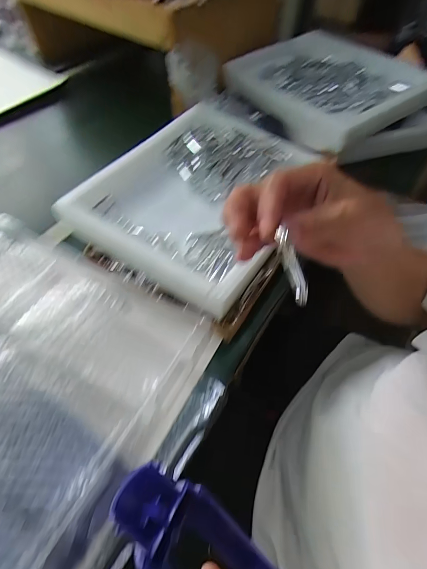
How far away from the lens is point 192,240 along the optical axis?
0.422 m

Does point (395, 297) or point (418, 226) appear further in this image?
point (418, 226)

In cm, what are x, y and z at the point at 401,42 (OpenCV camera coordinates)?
(89.5, -115.3, 146.0)

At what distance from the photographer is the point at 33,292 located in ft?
1.223

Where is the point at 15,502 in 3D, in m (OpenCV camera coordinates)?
(-0.164, 0.181, 0.254)

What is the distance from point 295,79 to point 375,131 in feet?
0.611

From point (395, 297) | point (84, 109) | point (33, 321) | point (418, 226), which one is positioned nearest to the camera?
point (33, 321)

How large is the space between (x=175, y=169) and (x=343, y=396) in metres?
0.429

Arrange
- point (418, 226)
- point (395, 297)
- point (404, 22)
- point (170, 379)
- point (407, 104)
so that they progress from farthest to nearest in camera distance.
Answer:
point (404, 22), point (418, 226), point (407, 104), point (395, 297), point (170, 379)

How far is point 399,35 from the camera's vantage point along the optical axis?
1395 millimetres

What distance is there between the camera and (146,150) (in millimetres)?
495

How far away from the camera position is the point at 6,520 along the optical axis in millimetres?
245

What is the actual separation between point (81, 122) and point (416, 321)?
970 mm

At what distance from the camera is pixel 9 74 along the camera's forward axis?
0.878 m

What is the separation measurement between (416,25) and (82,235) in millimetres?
1856

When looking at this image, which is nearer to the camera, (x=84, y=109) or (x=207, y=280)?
(x=207, y=280)

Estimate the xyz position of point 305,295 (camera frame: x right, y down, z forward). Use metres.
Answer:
(0.059, 0.007, 0.195)

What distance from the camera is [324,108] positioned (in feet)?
1.871

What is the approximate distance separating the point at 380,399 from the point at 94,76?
87.2 centimetres

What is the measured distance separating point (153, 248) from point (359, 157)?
1.471ft

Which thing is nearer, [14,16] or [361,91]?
[361,91]

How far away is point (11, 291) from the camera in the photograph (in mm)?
369

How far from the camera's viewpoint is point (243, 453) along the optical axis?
456 millimetres
